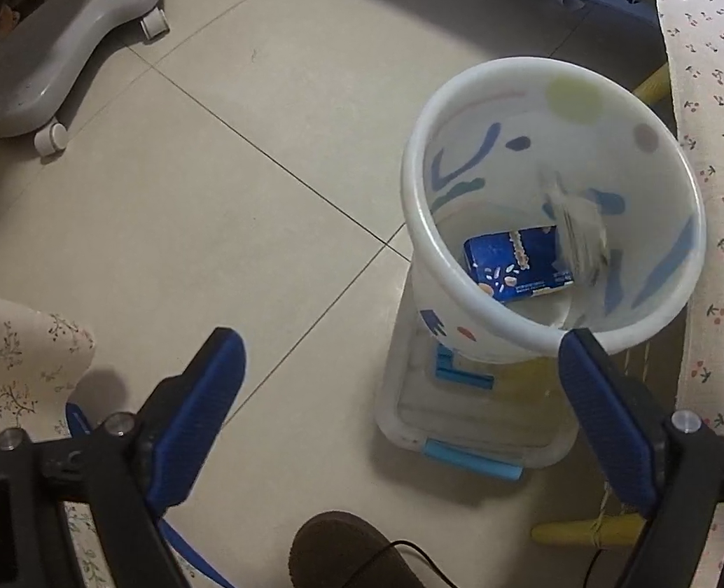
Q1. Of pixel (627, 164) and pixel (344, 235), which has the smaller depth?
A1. pixel (627, 164)

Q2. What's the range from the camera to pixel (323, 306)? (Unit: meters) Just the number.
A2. 0.513

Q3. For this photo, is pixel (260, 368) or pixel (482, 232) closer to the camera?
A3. pixel (482, 232)

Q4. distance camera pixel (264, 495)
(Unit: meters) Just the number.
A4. 0.451

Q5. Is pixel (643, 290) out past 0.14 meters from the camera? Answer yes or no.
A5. yes

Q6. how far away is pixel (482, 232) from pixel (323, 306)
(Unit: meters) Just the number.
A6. 0.212

